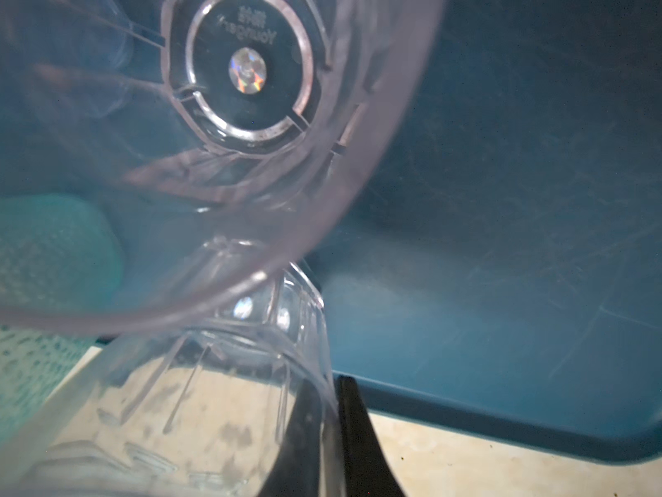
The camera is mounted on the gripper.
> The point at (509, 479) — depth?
7 in
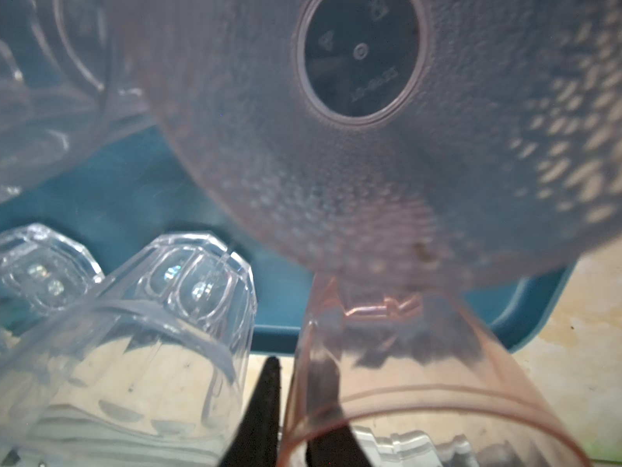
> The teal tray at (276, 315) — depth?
6 in
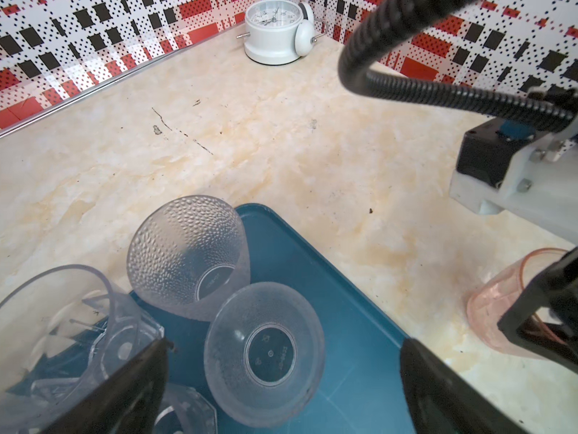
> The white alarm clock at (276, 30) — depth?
16 in
